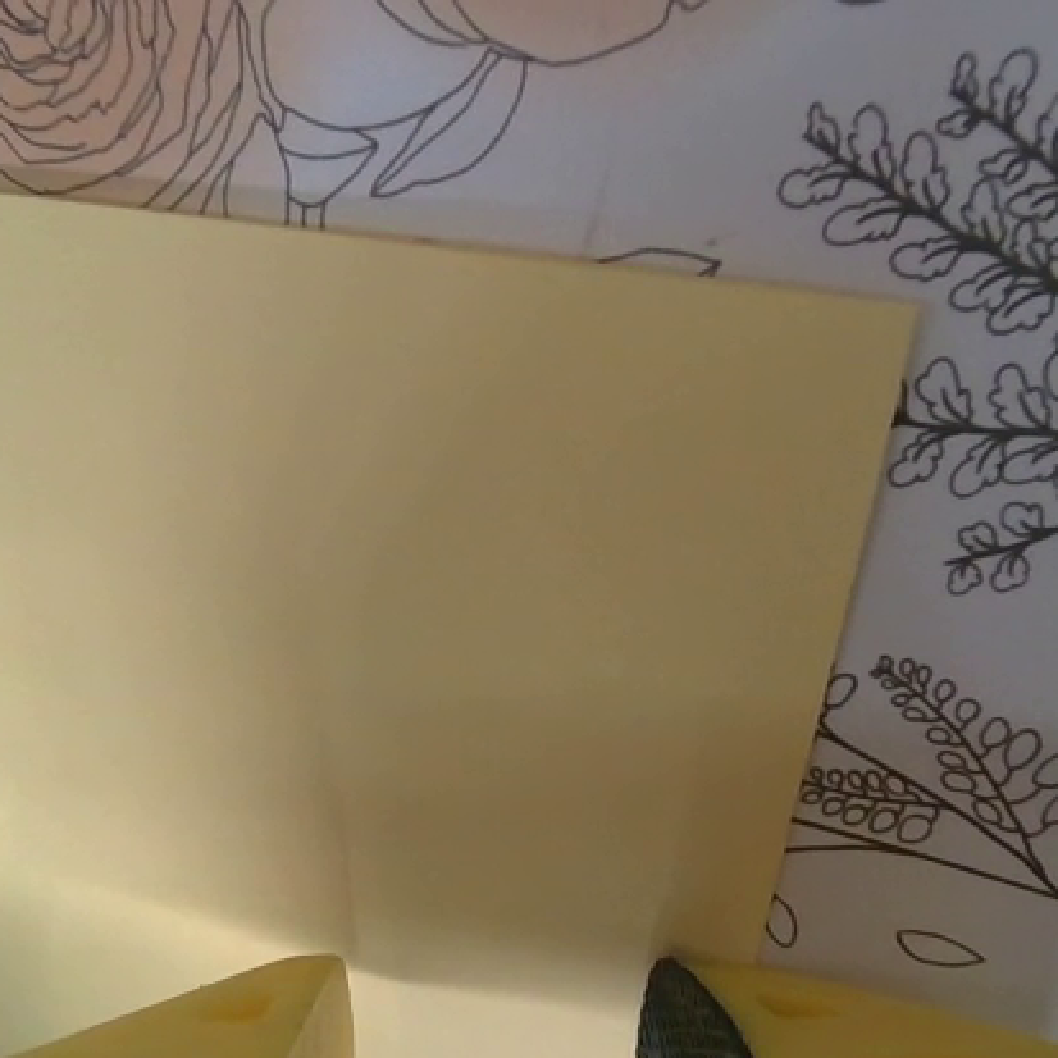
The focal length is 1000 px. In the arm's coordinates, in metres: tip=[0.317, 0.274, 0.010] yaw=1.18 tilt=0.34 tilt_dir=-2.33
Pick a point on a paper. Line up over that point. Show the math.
Paper: pixel (347, 587)
Spot straight below the gripper: (524, 985)
Offset right in the image: about -0.016 m
Offset up in the image: about 0.038 m
Image right, in the arm's axes = (cos(yaw), sin(yaw)) = (cos(1.18), sin(1.18)) = (0.381, 0.925)
Image up, in the arm's axes = (-sin(yaw), cos(yaw)) = (-0.925, 0.381)
Move = offset right * image right + offset up * image up = -0.016 * (0.381, 0.925) + 0.038 * (-0.925, 0.381) = (-0.041, 0.000) m
Goal = tip + move = (0.317, 0.274) + (-0.041, 0.000) = (0.276, 0.274) m
Length of the move = sqrt((-0.041)^2 + 0.000^2) = 0.041 m
Already lined up (within 0.02 m)? 0.041 >= 0.02, so no
